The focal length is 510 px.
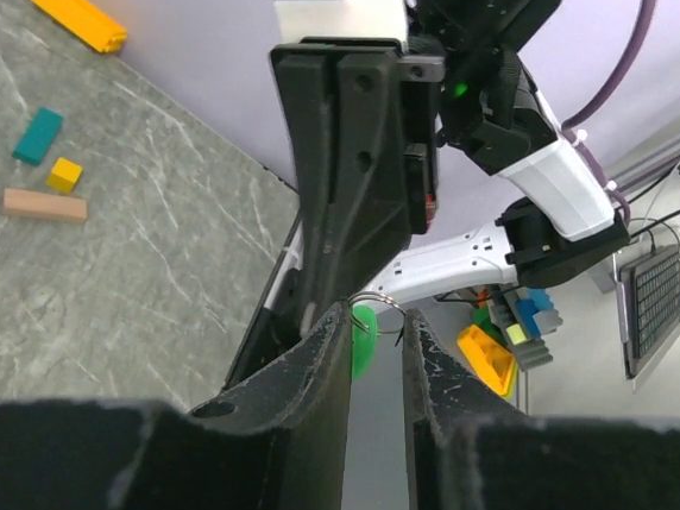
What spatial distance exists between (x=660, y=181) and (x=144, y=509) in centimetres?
79.7

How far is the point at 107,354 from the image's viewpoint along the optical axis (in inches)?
22.31

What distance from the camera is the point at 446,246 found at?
1.827 ft

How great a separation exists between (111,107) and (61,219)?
0.192 meters

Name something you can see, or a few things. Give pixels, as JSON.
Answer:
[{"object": "green key tag", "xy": [363, 339]}, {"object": "keyring", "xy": [381, 306]}]

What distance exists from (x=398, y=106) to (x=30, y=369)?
0.464m

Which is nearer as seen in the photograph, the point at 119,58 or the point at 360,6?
the point at 360,6

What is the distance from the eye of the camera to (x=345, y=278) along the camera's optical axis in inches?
9.49

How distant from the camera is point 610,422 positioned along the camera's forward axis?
0.032 meters

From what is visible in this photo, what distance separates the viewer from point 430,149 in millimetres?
254

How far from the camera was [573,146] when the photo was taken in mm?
404

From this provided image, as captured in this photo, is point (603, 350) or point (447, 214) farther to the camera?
point (603, 350)

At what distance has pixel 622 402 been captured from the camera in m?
1.386

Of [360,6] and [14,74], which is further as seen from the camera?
[14,74]

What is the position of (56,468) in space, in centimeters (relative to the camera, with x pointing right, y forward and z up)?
(-1.7, 3.4, -1.3)

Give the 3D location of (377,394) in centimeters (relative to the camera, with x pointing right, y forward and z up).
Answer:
(5.8, 75.7, -20.5)

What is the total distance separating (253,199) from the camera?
0.792 metres

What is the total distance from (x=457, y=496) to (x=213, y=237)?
2.307 feet
